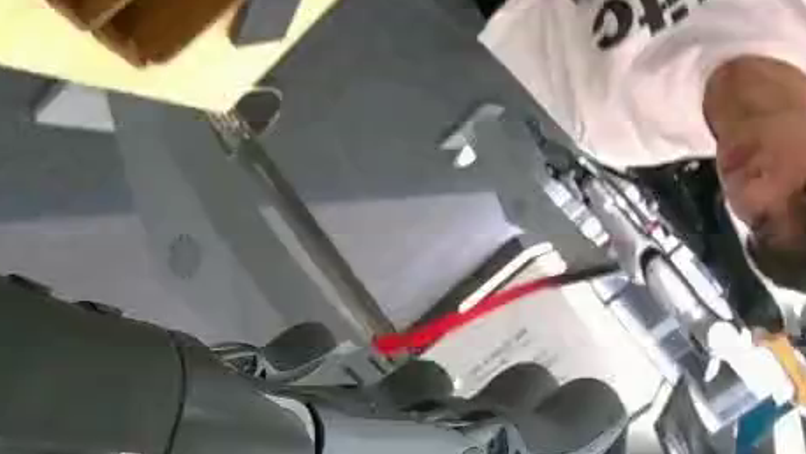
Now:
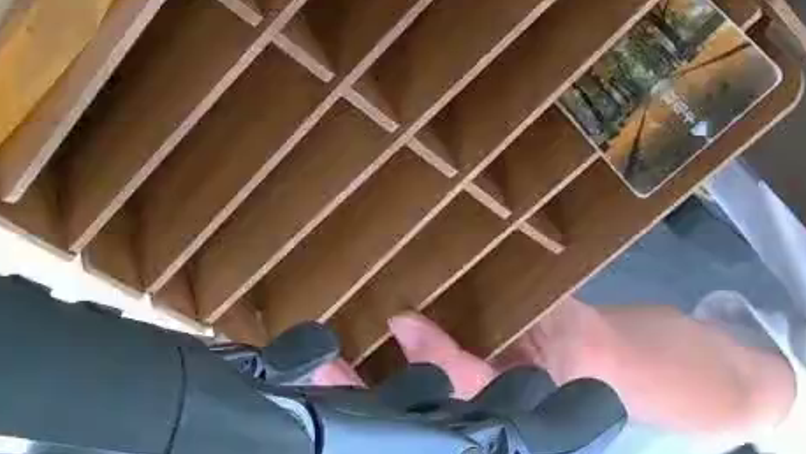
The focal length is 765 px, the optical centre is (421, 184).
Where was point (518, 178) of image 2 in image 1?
out of view
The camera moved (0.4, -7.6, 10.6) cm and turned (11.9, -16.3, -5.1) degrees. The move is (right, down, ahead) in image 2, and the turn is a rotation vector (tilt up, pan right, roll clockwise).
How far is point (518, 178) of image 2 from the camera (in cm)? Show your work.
Match in image 1: out of view, so can't triangulate
Depth ≈ 25.9 cm
